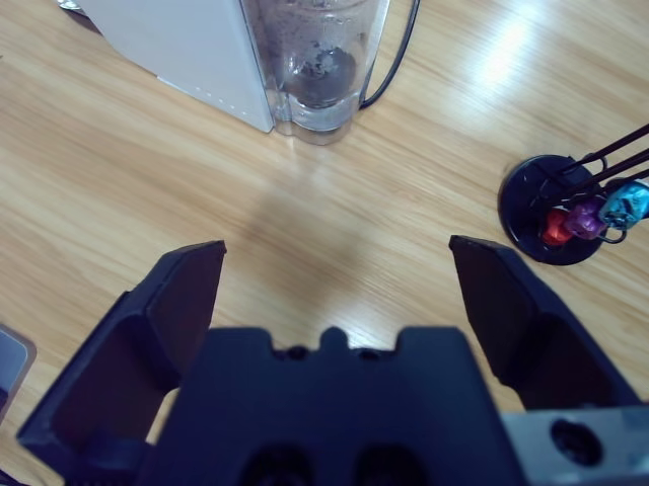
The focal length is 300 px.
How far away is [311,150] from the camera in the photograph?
29.2cm

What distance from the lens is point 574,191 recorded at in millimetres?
277

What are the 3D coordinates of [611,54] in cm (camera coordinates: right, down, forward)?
(31.7, -23.1, 32.5)

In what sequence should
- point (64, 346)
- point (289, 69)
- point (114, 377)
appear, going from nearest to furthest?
point (114, 377), point (289, 69), point (64, 346)

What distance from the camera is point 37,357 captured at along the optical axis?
0.255 metres

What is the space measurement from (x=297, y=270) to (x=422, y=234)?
12.3 cm

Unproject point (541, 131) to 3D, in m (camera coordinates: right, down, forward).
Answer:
(0.214, -0.130, 0.308)

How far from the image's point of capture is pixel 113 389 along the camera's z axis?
64 millimetres

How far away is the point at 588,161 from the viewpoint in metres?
0.253

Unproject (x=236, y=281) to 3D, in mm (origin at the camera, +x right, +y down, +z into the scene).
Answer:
(-87, 22, 273)

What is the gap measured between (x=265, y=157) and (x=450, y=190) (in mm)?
183

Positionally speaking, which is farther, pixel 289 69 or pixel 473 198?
pixel 473 198

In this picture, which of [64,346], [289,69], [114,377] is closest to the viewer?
[114,377]

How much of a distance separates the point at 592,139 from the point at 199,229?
40.9 cm

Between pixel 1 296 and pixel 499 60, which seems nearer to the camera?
pixel 1 296

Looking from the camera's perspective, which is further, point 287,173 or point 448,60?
point 448,60

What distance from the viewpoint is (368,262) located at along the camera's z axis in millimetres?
281

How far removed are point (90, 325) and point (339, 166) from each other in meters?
0.265

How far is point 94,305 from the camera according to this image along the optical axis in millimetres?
263

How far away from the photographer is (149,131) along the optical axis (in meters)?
0.285

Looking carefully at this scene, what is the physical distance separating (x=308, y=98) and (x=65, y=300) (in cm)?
27.1

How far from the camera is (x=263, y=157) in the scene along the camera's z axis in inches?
11.34

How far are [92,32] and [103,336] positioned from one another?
1.277 ft
